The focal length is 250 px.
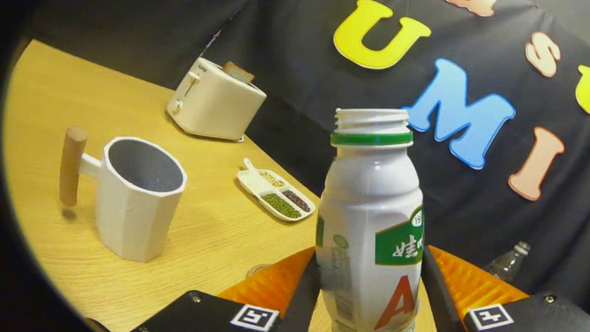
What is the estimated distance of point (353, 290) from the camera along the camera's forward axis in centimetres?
10.1

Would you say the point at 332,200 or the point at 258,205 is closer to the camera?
the point at 332,200

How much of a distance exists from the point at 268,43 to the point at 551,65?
115.7 centimetres

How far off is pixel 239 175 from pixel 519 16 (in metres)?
1.206

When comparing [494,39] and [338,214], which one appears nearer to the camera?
[338,214]

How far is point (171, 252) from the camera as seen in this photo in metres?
0.239

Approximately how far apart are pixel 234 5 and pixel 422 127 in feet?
3.449

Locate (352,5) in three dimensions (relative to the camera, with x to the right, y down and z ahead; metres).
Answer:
(0.172, -0.728, 0.802)

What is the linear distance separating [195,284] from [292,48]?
0.930 m

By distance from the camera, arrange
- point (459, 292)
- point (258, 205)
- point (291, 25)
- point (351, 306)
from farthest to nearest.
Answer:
point (291, 25), point (258, 205), point (351, 306), point (459, 292)

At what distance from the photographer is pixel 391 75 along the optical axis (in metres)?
0.752

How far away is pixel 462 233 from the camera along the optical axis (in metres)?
0.680

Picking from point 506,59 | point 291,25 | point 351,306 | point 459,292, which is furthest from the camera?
point 291,25

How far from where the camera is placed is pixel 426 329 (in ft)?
0.928

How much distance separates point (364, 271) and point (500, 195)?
82.9cm

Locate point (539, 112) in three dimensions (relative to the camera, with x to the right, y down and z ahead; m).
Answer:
(0.831, -0.209, 0.558)

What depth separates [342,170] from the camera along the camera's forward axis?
3.92 inches

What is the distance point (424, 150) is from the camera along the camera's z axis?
0.720 meters

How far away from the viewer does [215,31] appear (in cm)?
102.0

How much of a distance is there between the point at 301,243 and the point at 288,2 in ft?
3.524

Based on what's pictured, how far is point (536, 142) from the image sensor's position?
56.9 centimetres

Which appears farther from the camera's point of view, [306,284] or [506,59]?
[506,59]

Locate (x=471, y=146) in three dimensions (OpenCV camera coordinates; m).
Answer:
(0.554, -0.068, 0.663)
